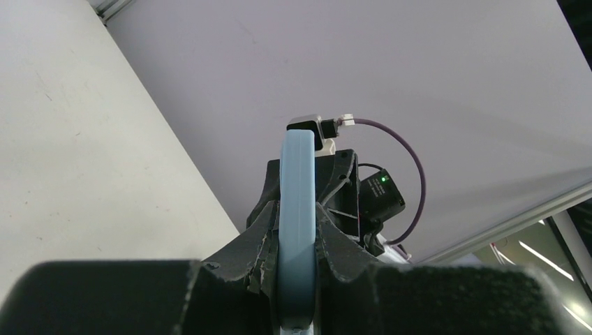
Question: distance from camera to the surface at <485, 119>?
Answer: 0.761 m.

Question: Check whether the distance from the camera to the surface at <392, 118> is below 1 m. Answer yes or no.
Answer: Yes.

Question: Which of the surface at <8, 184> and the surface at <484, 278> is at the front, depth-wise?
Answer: The surface at <484, 278>.

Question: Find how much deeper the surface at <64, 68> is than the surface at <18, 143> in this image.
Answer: 0.144 m.

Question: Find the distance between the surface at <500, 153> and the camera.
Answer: 0.773 m.

